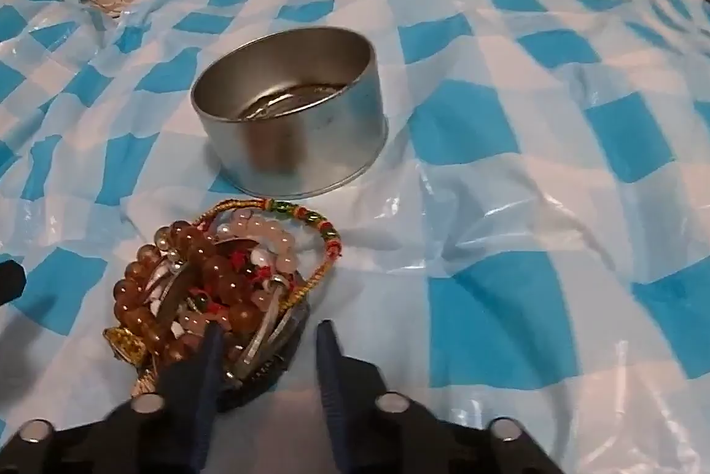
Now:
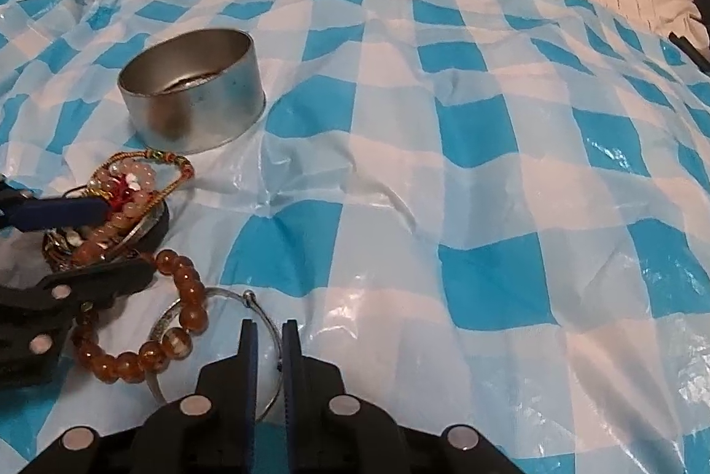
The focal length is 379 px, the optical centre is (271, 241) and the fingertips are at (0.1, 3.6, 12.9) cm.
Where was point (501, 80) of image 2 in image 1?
[627, 74]
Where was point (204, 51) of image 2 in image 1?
[290, 58]
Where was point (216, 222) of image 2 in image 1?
[384, 294]
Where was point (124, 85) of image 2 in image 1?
[204, 108]
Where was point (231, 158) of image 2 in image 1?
[380, 200]
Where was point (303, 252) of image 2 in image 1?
[527, 328]
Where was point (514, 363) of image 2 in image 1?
out of view
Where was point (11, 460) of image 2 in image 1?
out of view
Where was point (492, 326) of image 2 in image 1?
[705, 368]
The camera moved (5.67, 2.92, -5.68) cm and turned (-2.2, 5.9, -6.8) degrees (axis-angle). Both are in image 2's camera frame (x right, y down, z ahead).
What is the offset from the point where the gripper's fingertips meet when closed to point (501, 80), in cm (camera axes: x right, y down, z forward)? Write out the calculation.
Match in image 1: (627, 74)
Lens distortion: too large to triangulate
Depth by eye ≈ 21.6 cm
Right of the camera ≈ 16.5 cm
Down from the camera ≈ -11.5 cm
Offset = (right, down, depth) - fingertips = (16.5, -11.5, 21.6) - (0.1, 3.6, 12.9) = (16.4, -15.1, 8.7) cm
Would the fingertips close on that exact spot? no
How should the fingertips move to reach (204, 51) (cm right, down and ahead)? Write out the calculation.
Match in image 1: (290, 58)
Lens distortion: too large to triangulate
Depth by eye ≈ 27.0 cm
Right of the camera ≈ -5.3 cm
Down from the camera ≈ -15.0 cm
Offset = (right, down, depth) - fingertips = (-5.3, -15.0, 27.0) - (0.1, 3.6, 12.9) = (-5.4, -18.6, 14.1) cm
Would the fingertips close on that exact spot? no
